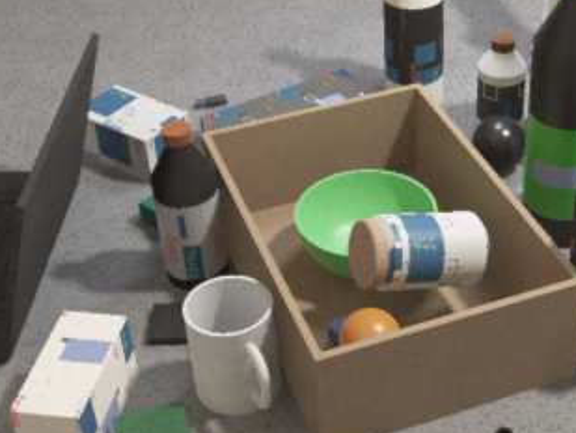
(1) For this image, determine the depth of the mug at (233, 355). Use a full sentence.
Solution: In camera coordinates, the mug at (233, 355) has a depth of 3.4 feet.
(2) For this image, determine the depth of the bottle at (189, 209). Use a full sentence.
Solution: In camera coordinates, the bottle at (189, 209) has a depth of 3.8 feet.
(3) For this image, determine the depth of point (522, 75). Tell me briefly.
Solution: In camera coordinates, point (522, 75) has a depth of 4.5 feet.
(4) For this image, determine the depth of point (17, 279). Tell me briefly.
Solution: In camera coordinates, point (17, 279) has a depth of 3.6 feet.
(5) For this image, determine the depth of point (461, 107). Tell me briefly.
Solution: In camera coordinates, point (461, 107) has a depth of 4.9 feet.
(6) For this image, determine the depth of point (425, 146). Tell me briefly.
Solution: In camera coordinates, point (425, 146) has a depth of 4.3 feet.
(7) How long would a straight line from the mug at (233, 355) to the bottle at (189, 209) be? Use a full sentence.
Solution: The vector from the mug at (233, 355) to the bottle at (189, 209) has a length of 0.6 feet.
